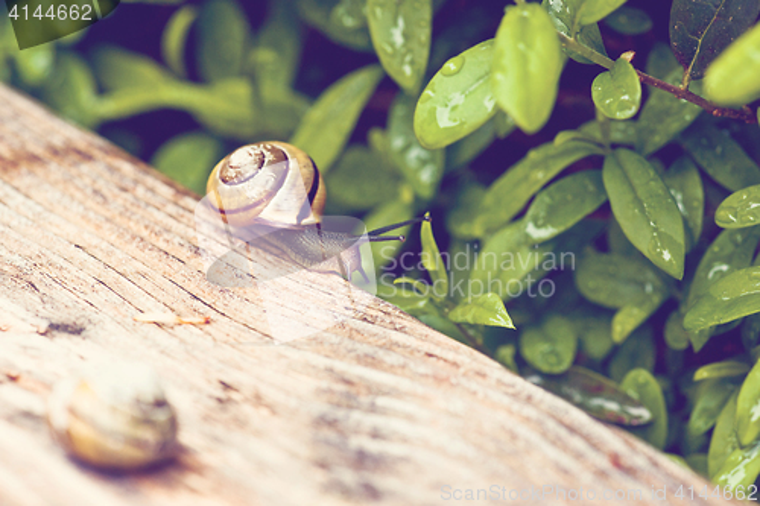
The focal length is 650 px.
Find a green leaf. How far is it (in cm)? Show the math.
Pixel: (523, 184)
Endpoints: (462, 233), (582, 142)
Apparent span = sqrt((582 - 462)**2 + (233 - 142)**2) = 151 px
Actual span ~ 2.6 cm
Distance from the camera = focal length * actual span / apparent span = 650 * 2.6 / 151 = 11.2 cm
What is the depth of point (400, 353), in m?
0.087
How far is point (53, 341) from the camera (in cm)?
8.7
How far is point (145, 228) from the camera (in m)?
0.108
